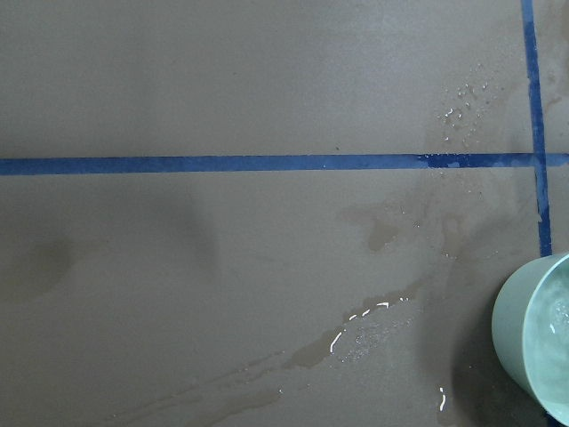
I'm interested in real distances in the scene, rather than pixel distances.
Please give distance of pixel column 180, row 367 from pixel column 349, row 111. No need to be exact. 20cm
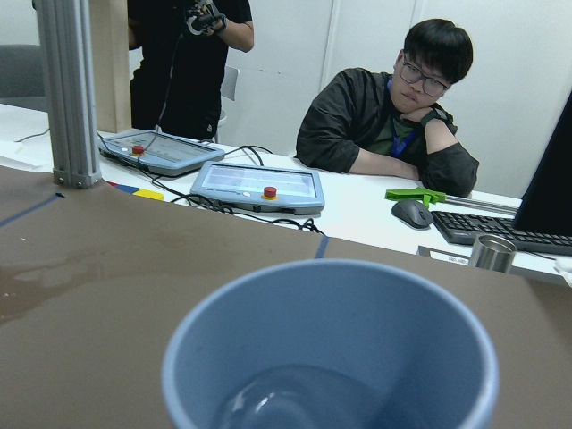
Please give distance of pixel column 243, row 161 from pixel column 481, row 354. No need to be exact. 102cm
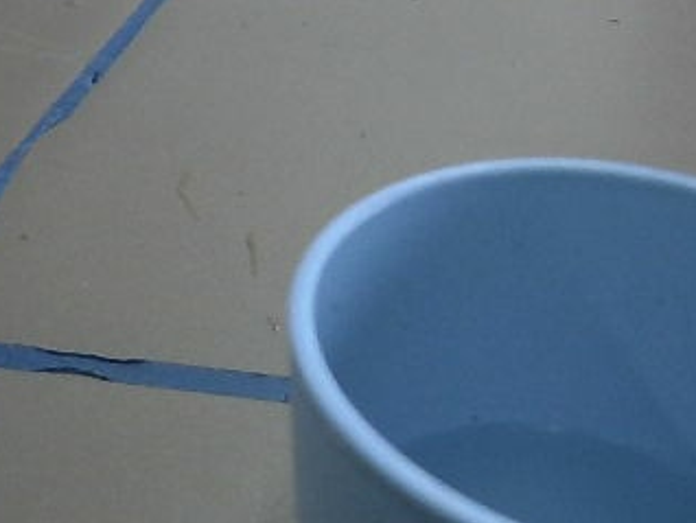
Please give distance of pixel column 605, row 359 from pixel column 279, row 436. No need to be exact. 11cm
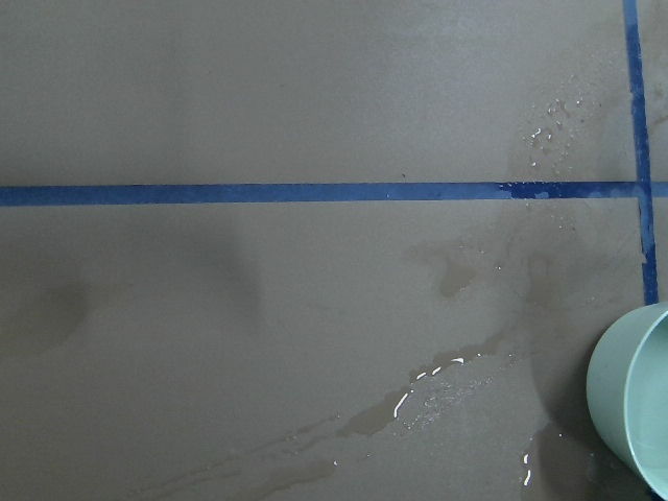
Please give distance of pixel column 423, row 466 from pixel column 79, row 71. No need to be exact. 28cm
